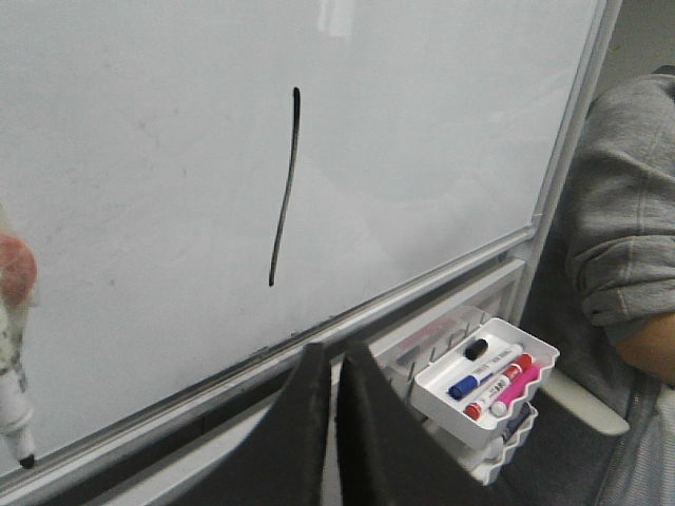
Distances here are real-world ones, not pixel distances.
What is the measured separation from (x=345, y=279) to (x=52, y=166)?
0.198 meters

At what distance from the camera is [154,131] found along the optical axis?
0.629 ft

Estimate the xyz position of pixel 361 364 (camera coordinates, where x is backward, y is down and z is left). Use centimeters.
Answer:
(-9.9, 2.5, -0.4)

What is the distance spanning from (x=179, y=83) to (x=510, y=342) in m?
0.535

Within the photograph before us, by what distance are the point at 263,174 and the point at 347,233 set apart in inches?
3.47

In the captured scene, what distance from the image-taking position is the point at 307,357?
0.102m

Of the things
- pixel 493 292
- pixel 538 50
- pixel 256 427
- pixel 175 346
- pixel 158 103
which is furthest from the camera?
pixel 493 292

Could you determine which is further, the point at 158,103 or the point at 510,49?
the point at 510,49

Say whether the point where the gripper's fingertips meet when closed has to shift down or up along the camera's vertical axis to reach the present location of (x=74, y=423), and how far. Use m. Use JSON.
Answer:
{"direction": "down", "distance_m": 0.043}

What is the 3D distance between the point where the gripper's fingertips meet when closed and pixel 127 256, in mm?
120

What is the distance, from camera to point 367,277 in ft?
1.166

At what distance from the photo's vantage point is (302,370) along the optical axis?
9.6cm

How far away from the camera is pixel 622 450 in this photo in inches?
24.33

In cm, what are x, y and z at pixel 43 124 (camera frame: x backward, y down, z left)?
(-16.2, -3.3, 9.1)

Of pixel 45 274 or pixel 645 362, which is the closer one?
pixel 45 274

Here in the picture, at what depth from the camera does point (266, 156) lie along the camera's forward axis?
240mm

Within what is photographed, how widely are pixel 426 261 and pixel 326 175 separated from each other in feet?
0.583

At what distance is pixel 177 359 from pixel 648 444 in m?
0.589

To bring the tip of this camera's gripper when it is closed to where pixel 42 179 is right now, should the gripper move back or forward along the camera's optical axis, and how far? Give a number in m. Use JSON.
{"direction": "forward", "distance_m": 0.051}

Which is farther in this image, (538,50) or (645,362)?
(645,362)

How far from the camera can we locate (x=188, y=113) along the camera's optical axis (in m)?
0.200

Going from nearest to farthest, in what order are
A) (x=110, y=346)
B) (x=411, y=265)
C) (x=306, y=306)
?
(x=110, y=346) < (x=306, y=306) < (x=411, y=265)

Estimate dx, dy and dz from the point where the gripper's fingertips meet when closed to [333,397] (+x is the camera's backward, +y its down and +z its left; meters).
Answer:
(-0.162, 0.056, 0.002)

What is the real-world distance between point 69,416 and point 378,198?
8.02 inches

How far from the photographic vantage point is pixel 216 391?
26.6 cm

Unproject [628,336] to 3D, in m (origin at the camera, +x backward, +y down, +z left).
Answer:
(-0.610, 0.122, -0.337)

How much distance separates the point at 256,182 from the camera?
0.241m
